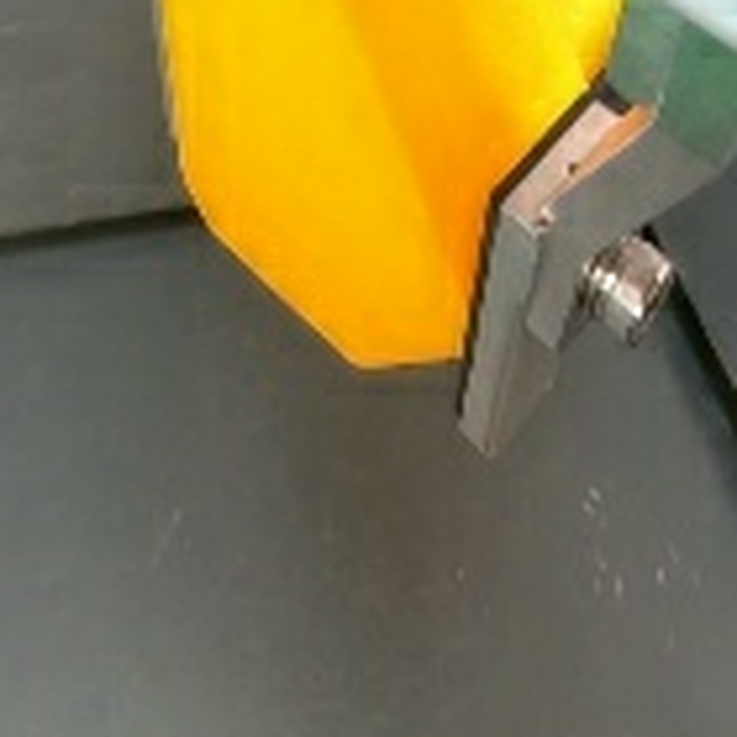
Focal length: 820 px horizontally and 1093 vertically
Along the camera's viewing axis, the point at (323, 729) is 20.8 cm out.
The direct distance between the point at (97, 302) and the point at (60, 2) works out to 7.4 cm.
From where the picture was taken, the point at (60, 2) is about 26.2 cm away.
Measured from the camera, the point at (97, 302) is 26.8 cm away.
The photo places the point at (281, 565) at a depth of 22.9 cm.
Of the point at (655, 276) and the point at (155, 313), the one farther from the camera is the point at (155, 313).
